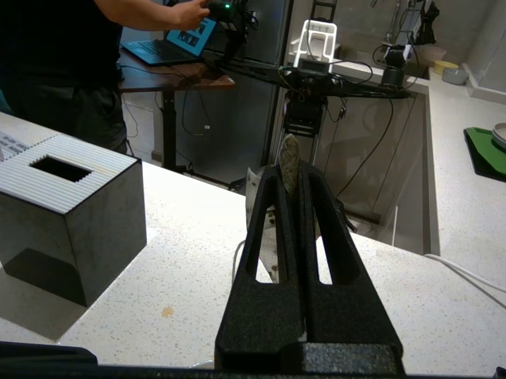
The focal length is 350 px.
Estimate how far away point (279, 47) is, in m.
1.545
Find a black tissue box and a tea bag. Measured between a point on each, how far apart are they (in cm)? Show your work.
Black tissue box: at (59, 207), depth: about 36.1 cm
Tea bag: at (287, 157), depth: about 11.7 cm
Difference across the image: about 22.3 cm
Depth difference = 36.1 - 11.7 = 24.4 cm
Total distance = sqrt(difference across the image^2 + depth difference^2) = sqrt(22.3^2 + 24.4^2) = 33.1 cm
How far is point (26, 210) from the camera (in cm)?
36.9
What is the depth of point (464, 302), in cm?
51.1
